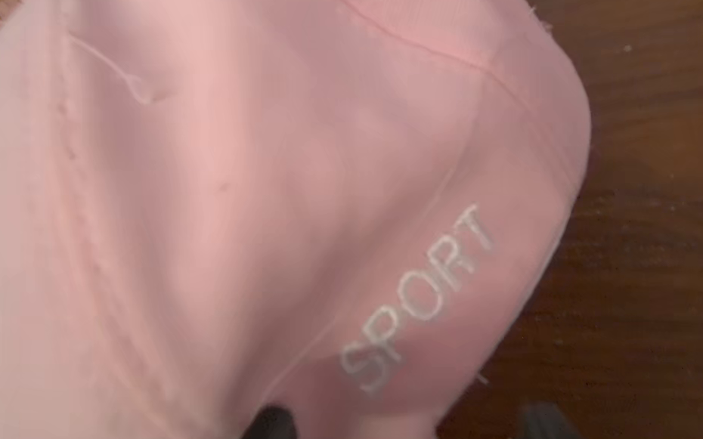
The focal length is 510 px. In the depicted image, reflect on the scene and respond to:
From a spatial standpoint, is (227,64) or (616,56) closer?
(227,64)

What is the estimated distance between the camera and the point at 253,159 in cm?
9.3

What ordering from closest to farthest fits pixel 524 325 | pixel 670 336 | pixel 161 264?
pixel 161 264, pixel 670 336, pixel 524 325

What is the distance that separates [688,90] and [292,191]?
0.168 meters

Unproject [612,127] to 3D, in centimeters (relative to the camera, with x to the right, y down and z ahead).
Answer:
(10.2, -3.4, 18.9)

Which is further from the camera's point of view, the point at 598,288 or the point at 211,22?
the point at 598,288

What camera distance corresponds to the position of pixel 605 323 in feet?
0.568

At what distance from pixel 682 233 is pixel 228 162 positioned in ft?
0.510

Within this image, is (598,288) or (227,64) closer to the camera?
(227,64)

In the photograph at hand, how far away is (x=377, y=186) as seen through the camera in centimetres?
10.0

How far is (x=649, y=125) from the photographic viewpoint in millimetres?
183

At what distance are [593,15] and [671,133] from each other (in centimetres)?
6.1

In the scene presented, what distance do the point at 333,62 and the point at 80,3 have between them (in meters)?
0.052

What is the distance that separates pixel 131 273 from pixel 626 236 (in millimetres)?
160

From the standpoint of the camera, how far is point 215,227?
9.1 cm

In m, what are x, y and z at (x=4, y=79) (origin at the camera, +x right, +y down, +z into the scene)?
(-0.067, -0.026, 0.100)

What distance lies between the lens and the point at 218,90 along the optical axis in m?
0.097

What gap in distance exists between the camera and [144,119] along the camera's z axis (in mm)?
95

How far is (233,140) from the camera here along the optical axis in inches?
3.69

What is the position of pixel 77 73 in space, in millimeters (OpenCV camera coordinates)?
(-50, -26, 94)

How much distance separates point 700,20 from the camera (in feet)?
0.605

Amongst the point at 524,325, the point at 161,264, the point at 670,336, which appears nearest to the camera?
the point at 161,264
